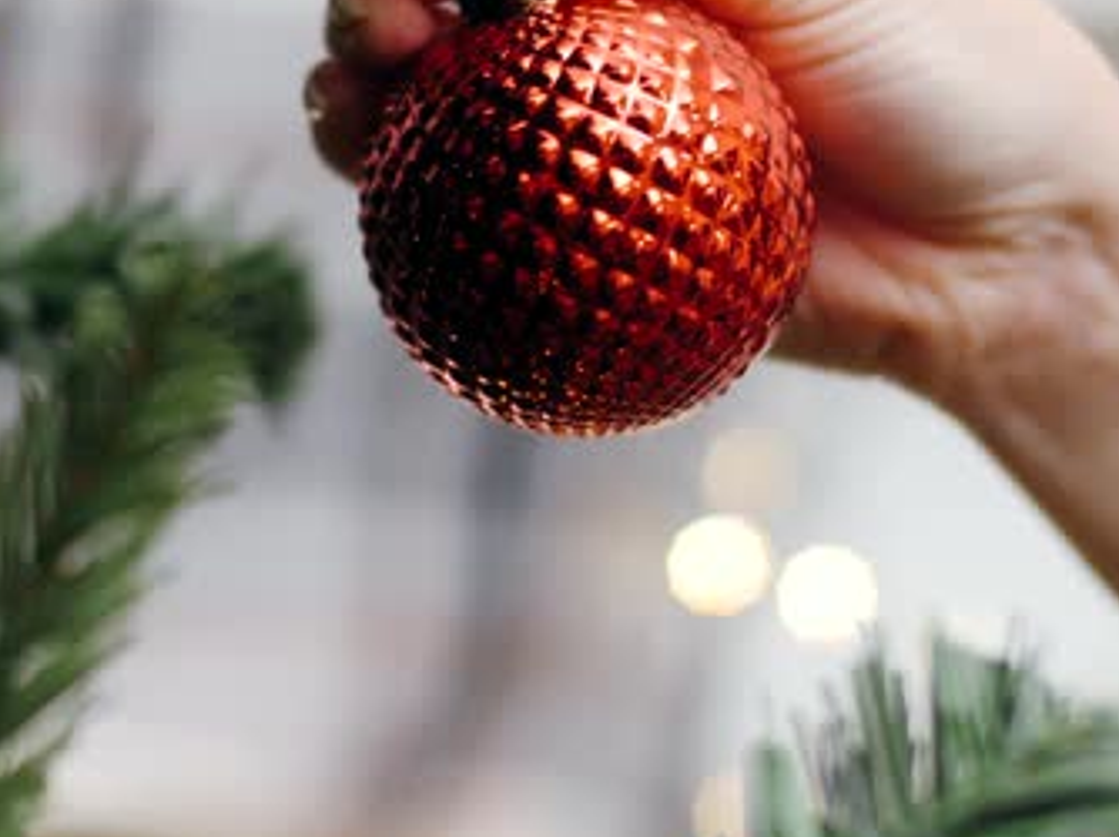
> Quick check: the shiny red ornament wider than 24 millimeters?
Yep
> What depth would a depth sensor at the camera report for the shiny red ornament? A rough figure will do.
222 millimeters
